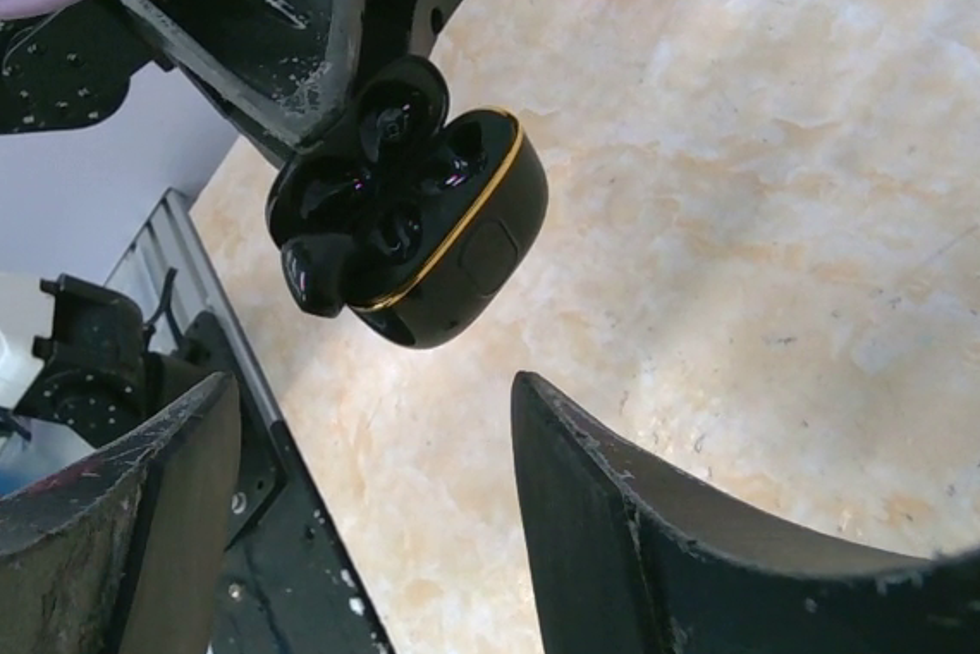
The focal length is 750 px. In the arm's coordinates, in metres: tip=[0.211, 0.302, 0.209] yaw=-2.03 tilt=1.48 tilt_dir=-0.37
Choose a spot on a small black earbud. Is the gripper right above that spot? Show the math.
Small black earbud: at (317, 255)
Spot straight below the gripper: (744, 557)
Gap right in the image: about 0.000 m
Gap up in the image: about 0.023 m
Image right, in the arm's axes = (cos(yaw), sin(yaw)) = (cos(-2.03), sin(-2.03)) = (-0.443, -0.896)
Image up, in the arm's axes = (-sin(yaw), cos(yaw)) = (0.896, -0.443)
Move = gap right * image right + gap up * image up = 0.000 * (-0.443, -0.896) + 0.023 * (0.896, -0.443) = (0.021, -0.010) m
Target = tip + move = (0.211, 0.302) + (0.021, -0.010) = (0.232, 0.292) m
Distance to move = sqrt(0.021^2 + (-0.010)^2) = 0.023 m
Lined up (within 0.02 m)? 0.023 >= 0.02, so no
